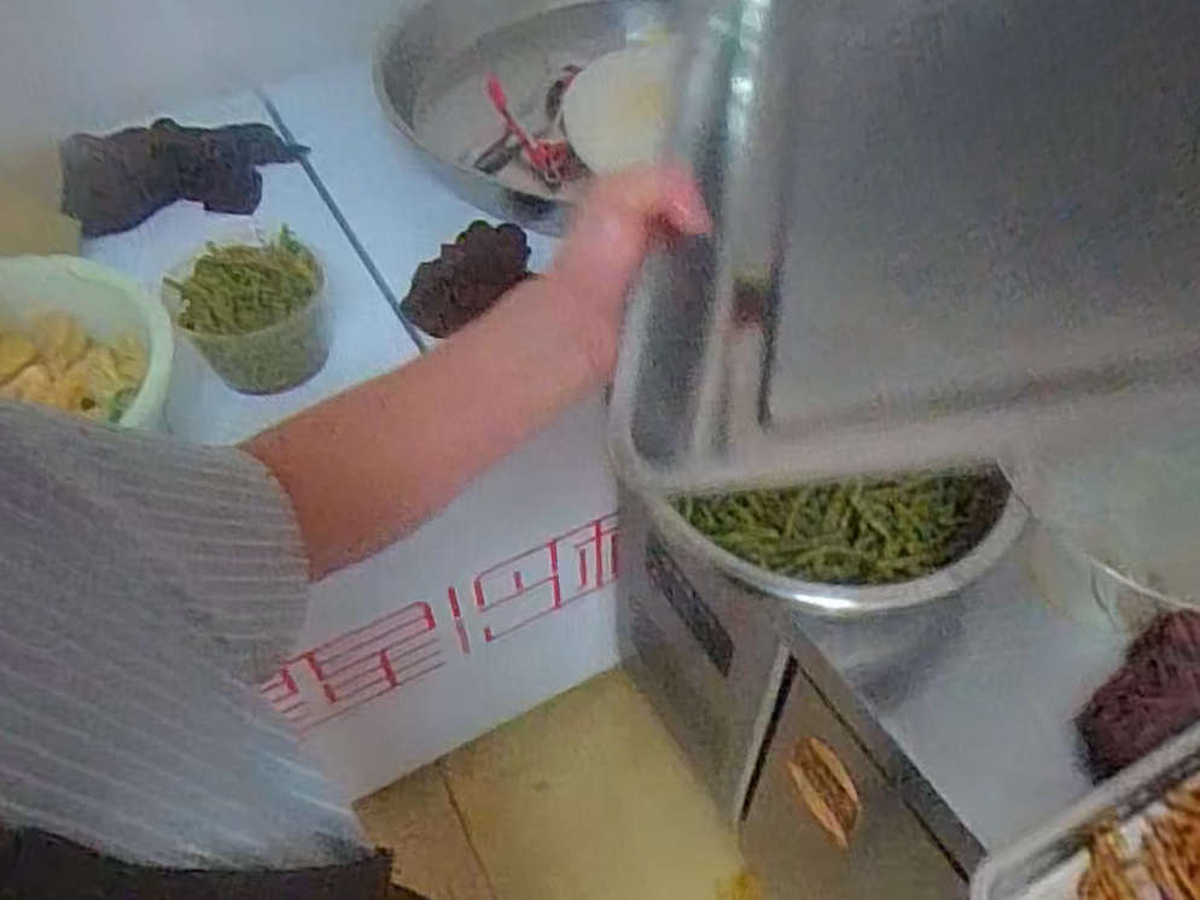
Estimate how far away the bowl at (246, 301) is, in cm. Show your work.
Edges: (259, 232), (259, 396)
Actual size: about 14.5 cm
Size in the image = 396 - 232 = 164 px
Focal length: about 890 px
Depth = focal length * actual size / size in the image = 890 * 14.5 / 164 = 78.7 cm
